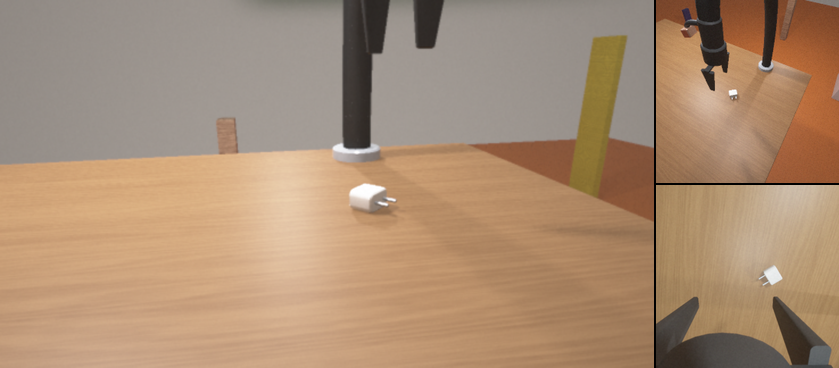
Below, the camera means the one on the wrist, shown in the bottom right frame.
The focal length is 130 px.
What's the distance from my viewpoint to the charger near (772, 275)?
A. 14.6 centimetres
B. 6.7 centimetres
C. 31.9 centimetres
C. 31.9 centimetres
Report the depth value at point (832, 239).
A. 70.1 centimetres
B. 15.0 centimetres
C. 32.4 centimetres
C. 32.4 centimetres
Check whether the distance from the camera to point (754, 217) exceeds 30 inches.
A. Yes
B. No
B. No
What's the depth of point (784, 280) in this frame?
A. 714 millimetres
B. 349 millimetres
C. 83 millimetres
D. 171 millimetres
B. 349 millimetres
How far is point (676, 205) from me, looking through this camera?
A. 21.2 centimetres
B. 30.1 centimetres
B. 30.1 centimetres
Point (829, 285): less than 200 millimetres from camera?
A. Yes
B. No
B. No
